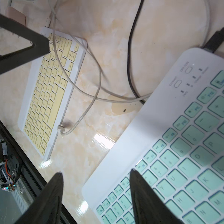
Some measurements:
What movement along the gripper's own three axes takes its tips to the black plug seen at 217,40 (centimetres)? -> right: 11.5 centimeters; up: 8.8 centimeters; forward: 7.2 centimeters
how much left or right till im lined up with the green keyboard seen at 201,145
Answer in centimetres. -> right: 10.7 centimeters
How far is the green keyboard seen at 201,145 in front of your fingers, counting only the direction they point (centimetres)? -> around 3.6 centimeters
